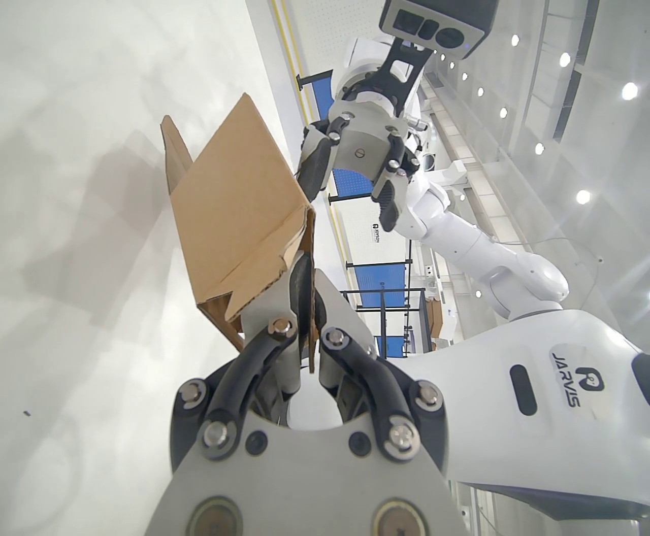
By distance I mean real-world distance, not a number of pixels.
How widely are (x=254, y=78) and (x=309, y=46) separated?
8.848ft

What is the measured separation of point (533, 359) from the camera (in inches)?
12.95

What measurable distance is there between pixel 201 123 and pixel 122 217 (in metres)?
0.17

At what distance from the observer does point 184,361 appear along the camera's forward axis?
0.26 meters

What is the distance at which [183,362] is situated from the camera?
0.26 m

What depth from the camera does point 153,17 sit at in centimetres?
22.2

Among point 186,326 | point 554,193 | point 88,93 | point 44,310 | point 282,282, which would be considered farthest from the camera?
point 554,193

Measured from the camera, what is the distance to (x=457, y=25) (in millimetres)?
133

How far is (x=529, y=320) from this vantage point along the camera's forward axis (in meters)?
0.39

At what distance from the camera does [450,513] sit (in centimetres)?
4.6

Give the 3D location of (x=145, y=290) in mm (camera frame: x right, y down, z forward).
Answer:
(-151, 16, 219)

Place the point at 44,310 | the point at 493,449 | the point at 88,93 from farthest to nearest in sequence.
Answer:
1. the point at 493,449
2. the point at 88,93
3. the point at 44,310

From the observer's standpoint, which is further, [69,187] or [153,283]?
[153,283]

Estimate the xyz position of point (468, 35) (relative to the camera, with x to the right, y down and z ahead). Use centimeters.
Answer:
(9.8, -14.6, 13.6)

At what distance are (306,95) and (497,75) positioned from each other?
449.7cm

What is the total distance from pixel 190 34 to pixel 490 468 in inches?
27.48

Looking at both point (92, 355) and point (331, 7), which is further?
point (331, 7)

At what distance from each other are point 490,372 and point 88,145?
55.1cm

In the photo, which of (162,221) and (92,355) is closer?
(92,355)

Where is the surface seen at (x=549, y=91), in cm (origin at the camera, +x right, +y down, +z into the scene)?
(373.9, -283.5, 338.7)

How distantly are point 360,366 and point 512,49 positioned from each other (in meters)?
6.52

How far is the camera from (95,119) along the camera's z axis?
17.7cm

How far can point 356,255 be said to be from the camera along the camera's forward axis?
4124 millimetres
